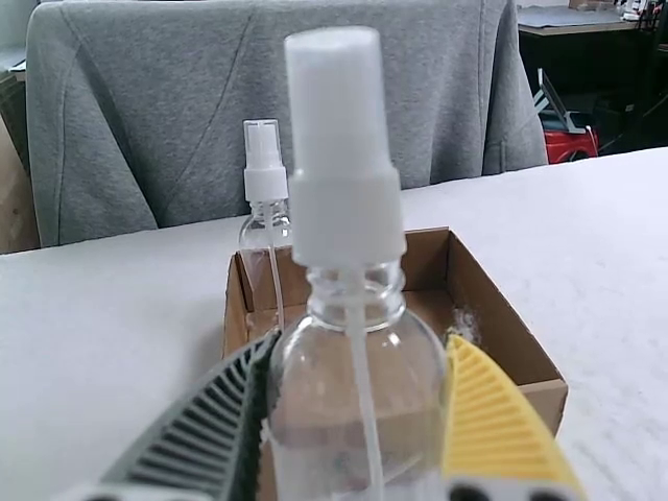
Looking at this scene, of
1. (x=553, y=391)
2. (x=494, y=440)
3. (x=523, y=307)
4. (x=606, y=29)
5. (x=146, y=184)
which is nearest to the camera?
(x=494, y=440)

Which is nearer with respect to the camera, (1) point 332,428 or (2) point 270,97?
(1) point 332,428

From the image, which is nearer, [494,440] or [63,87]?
[494,440]

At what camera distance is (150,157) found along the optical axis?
48.8cm

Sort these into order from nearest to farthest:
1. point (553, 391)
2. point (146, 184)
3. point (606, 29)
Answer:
point (553, 391)
point (146, 184)
point (606, 29)

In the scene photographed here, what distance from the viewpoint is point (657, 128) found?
1.829 m

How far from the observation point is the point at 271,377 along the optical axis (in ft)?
0.351

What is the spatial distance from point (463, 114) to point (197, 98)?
277 millimetres

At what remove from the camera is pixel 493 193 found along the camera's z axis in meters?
0.519

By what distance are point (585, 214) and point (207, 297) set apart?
36.7 cm

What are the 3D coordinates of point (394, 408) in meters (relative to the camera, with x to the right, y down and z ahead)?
(0.012, 0.033, 0.100)

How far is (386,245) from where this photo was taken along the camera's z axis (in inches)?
3.54

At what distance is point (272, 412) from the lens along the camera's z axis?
4.09 inches

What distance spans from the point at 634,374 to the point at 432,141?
311 millimetres

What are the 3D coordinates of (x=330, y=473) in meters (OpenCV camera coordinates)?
(-0.001, 0.047, 0.101)

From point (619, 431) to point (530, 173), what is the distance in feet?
1.150

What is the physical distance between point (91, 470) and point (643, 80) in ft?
7.190

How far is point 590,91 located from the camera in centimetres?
189.6

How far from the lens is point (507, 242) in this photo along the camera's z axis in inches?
17.26

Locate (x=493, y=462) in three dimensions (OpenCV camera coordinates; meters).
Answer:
(0.028, 0.037, 0.083)

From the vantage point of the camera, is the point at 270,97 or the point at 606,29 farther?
the point at 606,29

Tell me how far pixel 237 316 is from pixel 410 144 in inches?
11.58

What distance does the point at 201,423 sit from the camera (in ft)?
0.291
